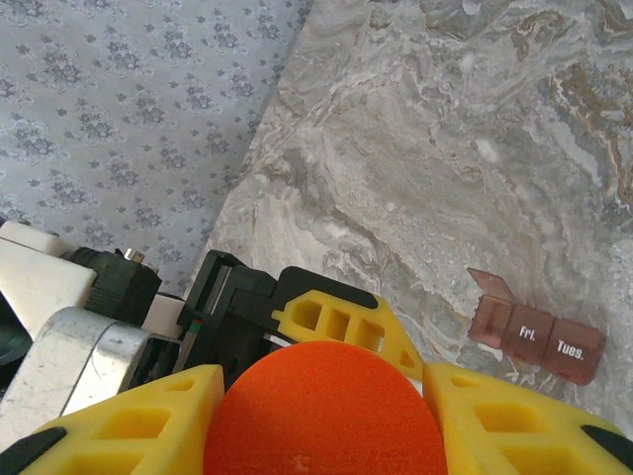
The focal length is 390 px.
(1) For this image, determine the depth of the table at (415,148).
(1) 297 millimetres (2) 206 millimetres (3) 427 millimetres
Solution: (3)
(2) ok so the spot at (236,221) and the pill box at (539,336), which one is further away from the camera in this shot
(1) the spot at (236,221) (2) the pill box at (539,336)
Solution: (1)
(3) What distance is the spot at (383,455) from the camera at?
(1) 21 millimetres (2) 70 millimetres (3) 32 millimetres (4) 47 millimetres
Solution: (2)
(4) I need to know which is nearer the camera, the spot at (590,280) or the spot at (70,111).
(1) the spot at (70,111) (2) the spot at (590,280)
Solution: (2)
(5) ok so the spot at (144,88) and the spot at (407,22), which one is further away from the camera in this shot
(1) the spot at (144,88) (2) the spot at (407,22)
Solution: (1)
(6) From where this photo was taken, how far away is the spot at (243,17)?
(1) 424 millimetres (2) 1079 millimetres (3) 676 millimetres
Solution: (3)
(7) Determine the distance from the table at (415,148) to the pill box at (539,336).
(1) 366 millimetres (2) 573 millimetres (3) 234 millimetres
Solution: (3)
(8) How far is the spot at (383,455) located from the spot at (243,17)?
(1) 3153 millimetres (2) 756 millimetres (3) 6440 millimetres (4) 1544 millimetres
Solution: (2)
